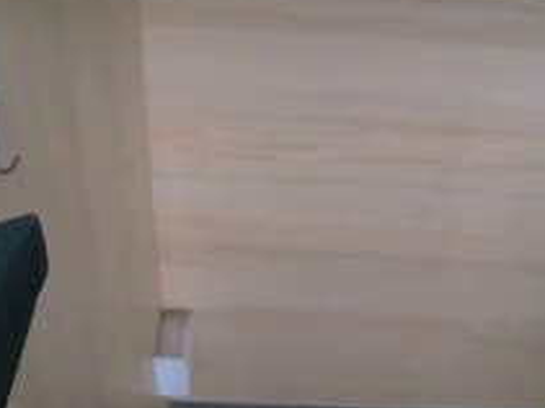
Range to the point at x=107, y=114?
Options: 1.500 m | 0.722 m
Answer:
0.722 m
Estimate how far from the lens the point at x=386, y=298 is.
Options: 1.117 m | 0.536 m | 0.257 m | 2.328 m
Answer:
1.117 m
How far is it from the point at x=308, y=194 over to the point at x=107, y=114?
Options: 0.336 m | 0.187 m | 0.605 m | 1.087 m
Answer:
0.336 m
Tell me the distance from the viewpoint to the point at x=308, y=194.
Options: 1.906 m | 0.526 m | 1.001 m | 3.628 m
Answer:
1.001 m
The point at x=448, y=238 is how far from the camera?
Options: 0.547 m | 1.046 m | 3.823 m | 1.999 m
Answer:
1.046 m
